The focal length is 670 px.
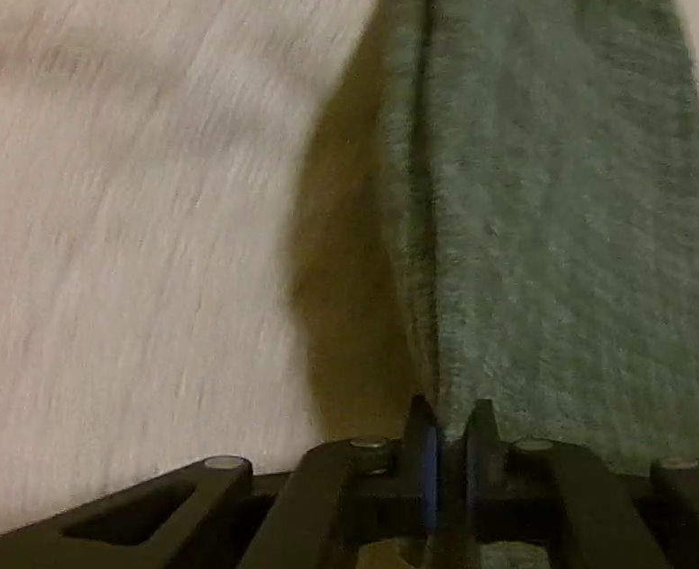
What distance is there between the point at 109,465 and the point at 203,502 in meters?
0.071

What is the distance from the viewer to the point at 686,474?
8.6 centimetres

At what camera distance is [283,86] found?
0.196 m

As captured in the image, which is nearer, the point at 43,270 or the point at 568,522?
the point at 568,522

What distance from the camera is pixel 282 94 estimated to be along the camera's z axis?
0.643 ft

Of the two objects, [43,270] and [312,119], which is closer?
[43,270]

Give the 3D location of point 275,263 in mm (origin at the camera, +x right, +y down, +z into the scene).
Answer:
(-21, -6, 185)

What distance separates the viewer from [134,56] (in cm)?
16.7

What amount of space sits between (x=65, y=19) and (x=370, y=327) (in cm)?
12.5

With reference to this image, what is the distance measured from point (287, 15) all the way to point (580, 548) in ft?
0.597

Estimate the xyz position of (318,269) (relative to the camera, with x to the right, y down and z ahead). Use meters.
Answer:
(-0.009, -0.004, 0.194)

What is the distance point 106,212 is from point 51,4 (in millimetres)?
58

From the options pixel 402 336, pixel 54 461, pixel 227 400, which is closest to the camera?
pixel 54 461

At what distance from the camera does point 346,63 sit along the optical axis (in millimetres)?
214

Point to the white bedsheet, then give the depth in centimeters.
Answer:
(21,84), 14.6 centimeters

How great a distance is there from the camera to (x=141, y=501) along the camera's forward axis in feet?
0.295

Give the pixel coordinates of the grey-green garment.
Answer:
(549,183)

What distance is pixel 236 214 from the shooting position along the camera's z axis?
0.592ft

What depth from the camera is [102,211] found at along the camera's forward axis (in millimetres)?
156
